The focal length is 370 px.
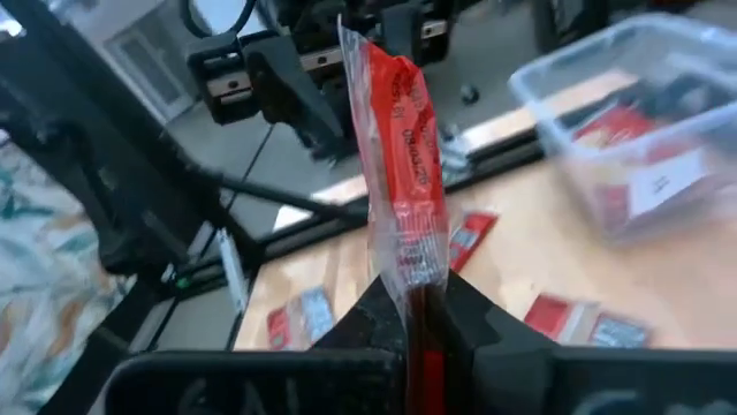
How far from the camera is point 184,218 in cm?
70.5

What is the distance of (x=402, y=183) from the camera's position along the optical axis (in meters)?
0.094

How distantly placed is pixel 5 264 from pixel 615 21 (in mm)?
3776

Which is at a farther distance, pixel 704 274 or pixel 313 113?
pixel 704 274

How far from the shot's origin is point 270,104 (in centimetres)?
23.6

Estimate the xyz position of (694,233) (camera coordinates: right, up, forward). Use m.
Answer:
(0.341, -0.024, 0.386)

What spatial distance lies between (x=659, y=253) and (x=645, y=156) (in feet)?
0.420

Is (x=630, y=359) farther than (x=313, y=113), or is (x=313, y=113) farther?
(x=313, y=113)

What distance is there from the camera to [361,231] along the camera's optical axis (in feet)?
2.185

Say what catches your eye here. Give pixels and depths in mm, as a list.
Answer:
- bag [412,138]: 98 mm

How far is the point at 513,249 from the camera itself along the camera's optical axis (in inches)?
18.92

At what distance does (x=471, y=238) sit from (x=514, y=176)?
0.142 m

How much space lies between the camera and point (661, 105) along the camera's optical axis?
486mm

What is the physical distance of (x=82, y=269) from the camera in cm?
210.8

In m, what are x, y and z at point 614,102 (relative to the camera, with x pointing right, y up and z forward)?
(0.350, 0.155, 0.529)

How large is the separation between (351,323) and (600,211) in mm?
400

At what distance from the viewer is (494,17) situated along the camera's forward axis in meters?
3.746

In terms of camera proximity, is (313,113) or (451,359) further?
(313,113)
